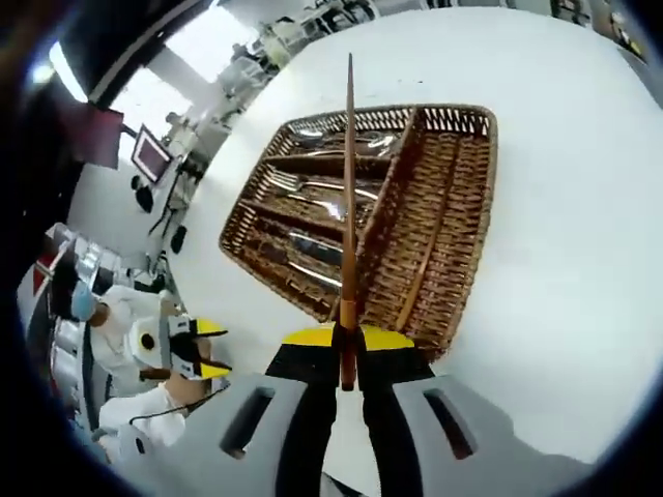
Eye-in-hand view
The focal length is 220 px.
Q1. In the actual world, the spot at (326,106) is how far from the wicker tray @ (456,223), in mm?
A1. 352 millimetres

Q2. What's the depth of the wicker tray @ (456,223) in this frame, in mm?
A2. 187 millimetres

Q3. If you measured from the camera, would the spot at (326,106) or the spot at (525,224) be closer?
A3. The spot at (525,224)

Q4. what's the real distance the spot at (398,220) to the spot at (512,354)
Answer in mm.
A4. 174 millimetres

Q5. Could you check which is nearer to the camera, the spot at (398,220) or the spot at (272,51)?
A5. The spot at (398,220)

